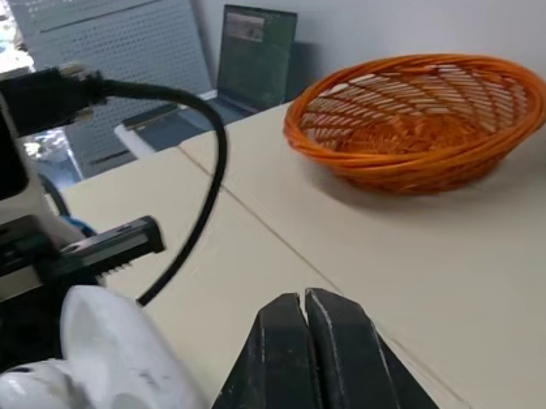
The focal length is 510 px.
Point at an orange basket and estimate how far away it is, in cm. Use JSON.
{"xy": [412, 124], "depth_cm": 62.5}
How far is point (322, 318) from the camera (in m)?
0.080
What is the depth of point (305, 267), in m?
0.478
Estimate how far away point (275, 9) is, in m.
1.008
